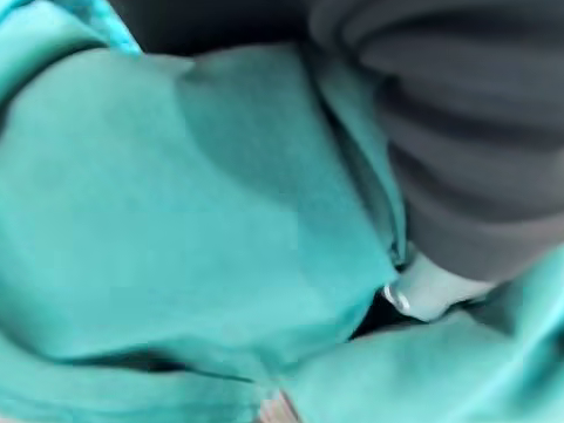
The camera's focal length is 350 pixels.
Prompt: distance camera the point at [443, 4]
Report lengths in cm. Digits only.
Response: 5.8

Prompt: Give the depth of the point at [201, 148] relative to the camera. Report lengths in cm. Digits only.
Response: 8.7

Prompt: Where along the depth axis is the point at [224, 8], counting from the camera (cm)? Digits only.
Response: 8.6

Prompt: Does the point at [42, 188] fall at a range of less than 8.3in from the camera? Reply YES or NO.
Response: YES

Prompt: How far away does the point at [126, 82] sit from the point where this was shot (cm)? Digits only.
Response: 9.7

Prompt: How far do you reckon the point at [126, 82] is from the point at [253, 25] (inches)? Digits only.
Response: 1.5

